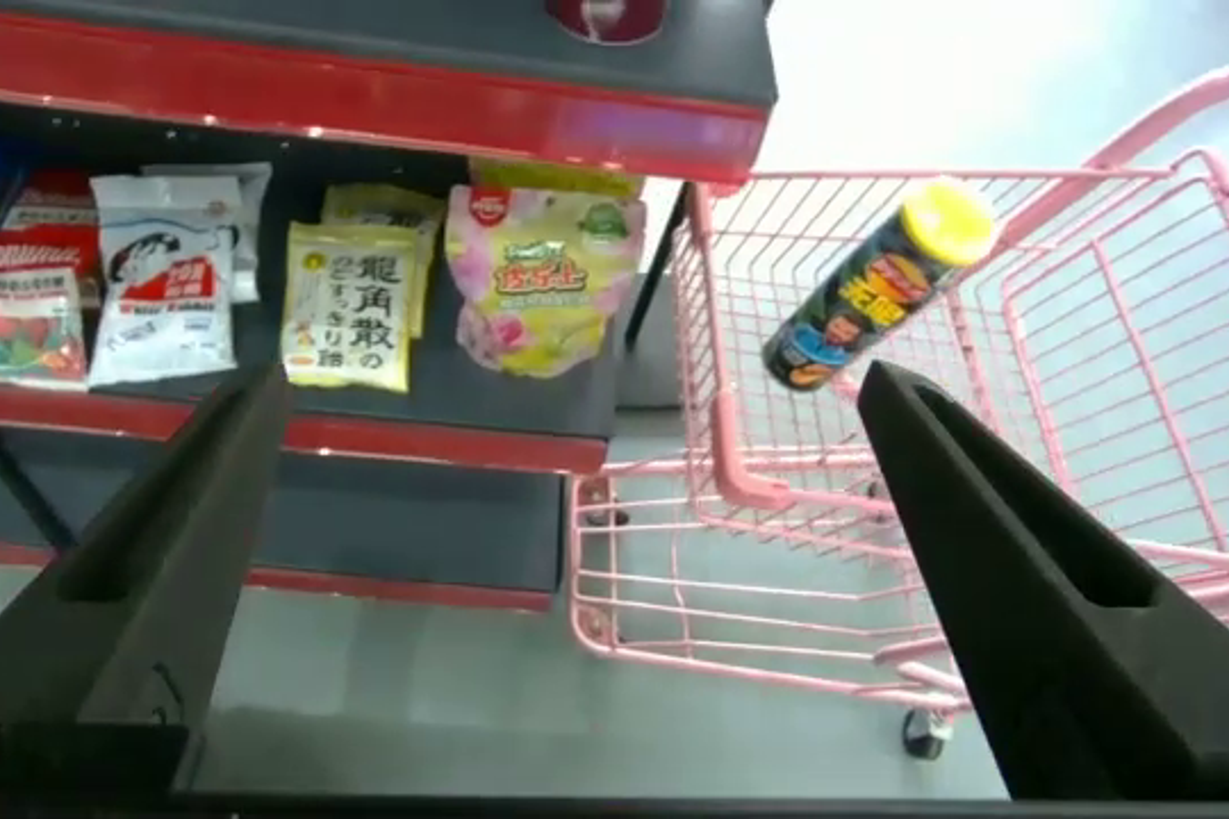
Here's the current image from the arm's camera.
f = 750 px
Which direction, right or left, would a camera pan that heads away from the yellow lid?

left

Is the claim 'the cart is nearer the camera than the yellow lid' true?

no

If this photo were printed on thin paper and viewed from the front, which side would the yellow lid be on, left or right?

right

